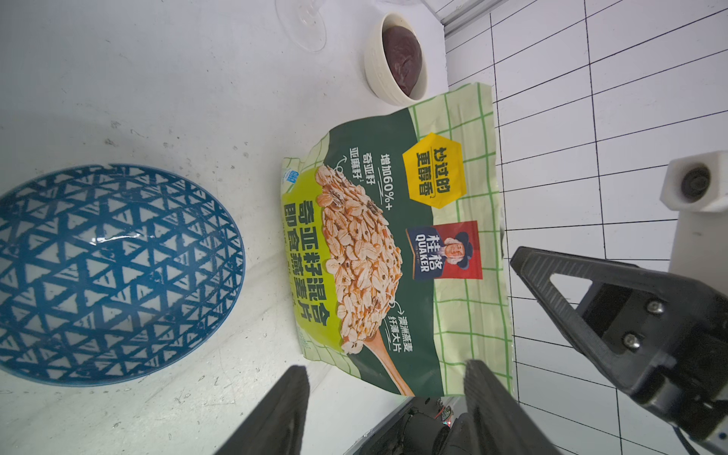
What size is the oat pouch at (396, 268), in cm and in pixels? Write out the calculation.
Physical size ≈ 20.5 cm
Edge pixels: (383, 116), (407, 394)
Apparent size = sqrt((407 - 383)^2 + (394 - 116)^2) = 279 px
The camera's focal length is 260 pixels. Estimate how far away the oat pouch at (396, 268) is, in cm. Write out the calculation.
Distance from the camera = focal length * physical size / apparent size = 260 * 20.5 / 279 = 19.1 cm
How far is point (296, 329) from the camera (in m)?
0.283
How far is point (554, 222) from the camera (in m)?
0.512
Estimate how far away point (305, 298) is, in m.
0.234
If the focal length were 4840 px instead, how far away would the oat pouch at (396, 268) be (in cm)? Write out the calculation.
Distance from the camera = focal length * physical size / apparent size = 4840 * 20.5 / 279 = 355.6 cm
